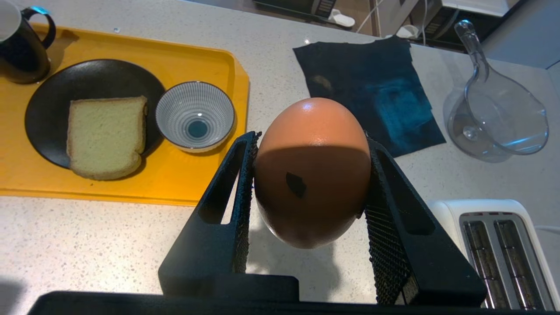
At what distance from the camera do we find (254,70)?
1.795 ft

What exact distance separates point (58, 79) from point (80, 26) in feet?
0.441

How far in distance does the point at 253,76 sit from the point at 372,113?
0.243 meters

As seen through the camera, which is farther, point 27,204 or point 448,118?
point 448,118

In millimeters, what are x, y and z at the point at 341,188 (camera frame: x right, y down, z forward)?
(21, 11, 98)

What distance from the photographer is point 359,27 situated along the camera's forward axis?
1908mm

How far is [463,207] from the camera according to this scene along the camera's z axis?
1.111ft

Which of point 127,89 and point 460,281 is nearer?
point 460,281

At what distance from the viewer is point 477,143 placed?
0.518 meters

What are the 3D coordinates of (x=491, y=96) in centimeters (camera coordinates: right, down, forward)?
(40.2, -11.6, 53.3)

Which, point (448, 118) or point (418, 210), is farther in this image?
point (448, 118)

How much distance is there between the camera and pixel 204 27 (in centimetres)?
56.5

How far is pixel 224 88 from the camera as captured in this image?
515mm

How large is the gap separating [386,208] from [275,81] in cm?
49.2

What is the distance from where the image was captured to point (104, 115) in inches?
17.11

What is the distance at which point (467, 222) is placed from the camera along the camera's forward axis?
1.139 feet

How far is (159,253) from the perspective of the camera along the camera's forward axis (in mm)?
398

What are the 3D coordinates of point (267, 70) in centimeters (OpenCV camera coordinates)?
(-2.7, -17.1, 55.2)

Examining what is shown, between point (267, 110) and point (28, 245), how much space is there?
1.311 feet

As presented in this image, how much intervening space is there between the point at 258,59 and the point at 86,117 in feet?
1.026

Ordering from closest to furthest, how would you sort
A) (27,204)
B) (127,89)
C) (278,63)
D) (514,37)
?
(27,204) → (127,89) → (278,63) → (514,37)

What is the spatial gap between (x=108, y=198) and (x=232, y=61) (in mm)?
311

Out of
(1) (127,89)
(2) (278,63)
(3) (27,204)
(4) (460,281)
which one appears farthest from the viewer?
(2) (278,63)
